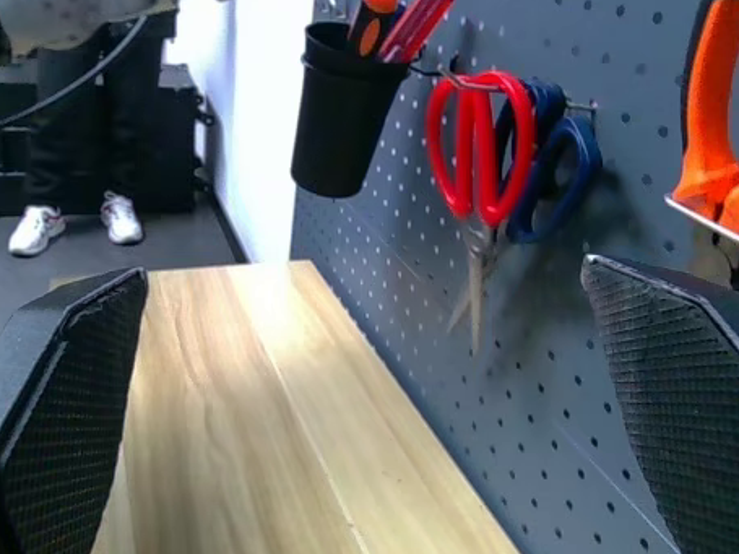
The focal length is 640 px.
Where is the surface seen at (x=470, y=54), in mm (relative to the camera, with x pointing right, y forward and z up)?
(68, 435, 151)

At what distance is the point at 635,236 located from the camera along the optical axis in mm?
328

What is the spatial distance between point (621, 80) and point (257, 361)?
1.246ft

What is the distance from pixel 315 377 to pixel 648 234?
12.91 inches

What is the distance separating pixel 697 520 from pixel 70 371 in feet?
0.250

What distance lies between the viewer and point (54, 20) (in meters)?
0.353

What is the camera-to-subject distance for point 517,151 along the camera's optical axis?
0.332 metres

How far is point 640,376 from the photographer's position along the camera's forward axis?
0.094 m

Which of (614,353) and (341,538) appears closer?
(614,353)

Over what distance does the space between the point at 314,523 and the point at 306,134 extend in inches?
10.68

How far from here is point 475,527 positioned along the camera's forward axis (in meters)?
0.451

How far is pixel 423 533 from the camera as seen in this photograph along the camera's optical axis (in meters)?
0.441

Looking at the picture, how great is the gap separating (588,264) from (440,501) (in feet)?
1.285

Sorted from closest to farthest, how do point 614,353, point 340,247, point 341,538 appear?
point 614,353, point 341,538, point 340,247

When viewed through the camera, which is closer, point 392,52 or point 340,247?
point 392,52

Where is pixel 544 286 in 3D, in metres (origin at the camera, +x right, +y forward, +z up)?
(0.105, 0.400, -0.005)

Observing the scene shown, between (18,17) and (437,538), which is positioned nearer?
(18,17)

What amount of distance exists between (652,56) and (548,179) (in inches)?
2.86

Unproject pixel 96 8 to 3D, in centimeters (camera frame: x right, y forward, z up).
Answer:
(-16.5, 36.5, 16.2)

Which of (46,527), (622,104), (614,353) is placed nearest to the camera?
(46,527)

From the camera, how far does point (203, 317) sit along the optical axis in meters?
0.622

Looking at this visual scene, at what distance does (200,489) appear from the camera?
44.6 cm

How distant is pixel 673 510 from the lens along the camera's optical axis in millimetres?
87
